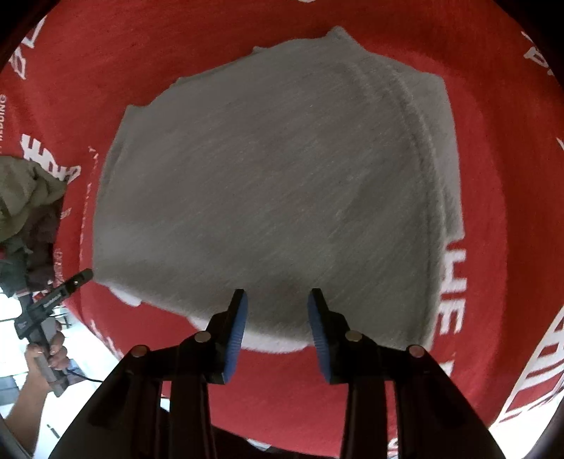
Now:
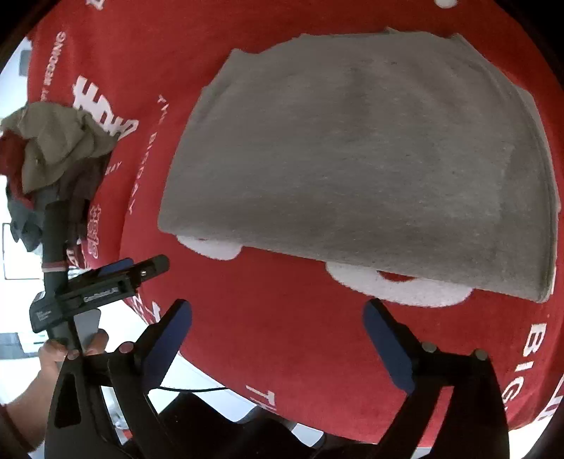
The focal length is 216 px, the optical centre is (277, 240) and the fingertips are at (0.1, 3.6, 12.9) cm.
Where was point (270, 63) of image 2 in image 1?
[154, 116]
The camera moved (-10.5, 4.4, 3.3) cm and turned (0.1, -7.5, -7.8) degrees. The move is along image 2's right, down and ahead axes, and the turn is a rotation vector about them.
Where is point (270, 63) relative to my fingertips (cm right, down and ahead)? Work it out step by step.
Match in image 1: (154, 116)
Lens distortion: too large to triangulate
Depth by eye ≈ 19.1 cm
Right of the camera ≈ -0.9 cm
Down from the camera ≈ -21.0 cm
Offset = (right, down, depth) - fingertips = (-0.9, -21.0, 19.1) - (0.1, 3.6, 12.9) = (-1.0, -24.6, 6.2) cm
Between the fingers? no
